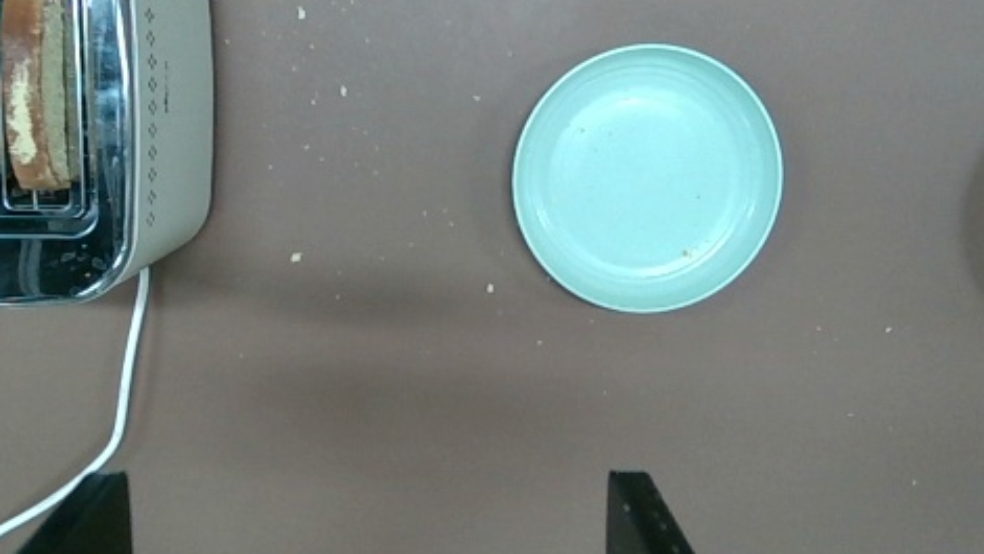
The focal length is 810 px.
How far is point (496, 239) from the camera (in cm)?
62.2
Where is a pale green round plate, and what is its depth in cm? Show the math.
Pixel: (650, 153)
Opposite edges: (512, 178), (782, 178)
Size in the image = 782 - 512 = 270 px
True size: about 19.8 cm
Distance = focal length * true size / size in the image = 810 * 19.8 / 270 = 59.4 cm
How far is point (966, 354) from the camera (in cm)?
62.7
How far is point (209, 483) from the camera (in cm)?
64.9
